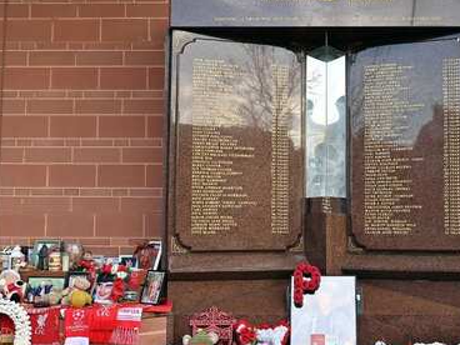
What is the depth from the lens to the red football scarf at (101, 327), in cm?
513.3
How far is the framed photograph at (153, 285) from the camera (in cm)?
564.1
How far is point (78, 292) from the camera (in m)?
5.352
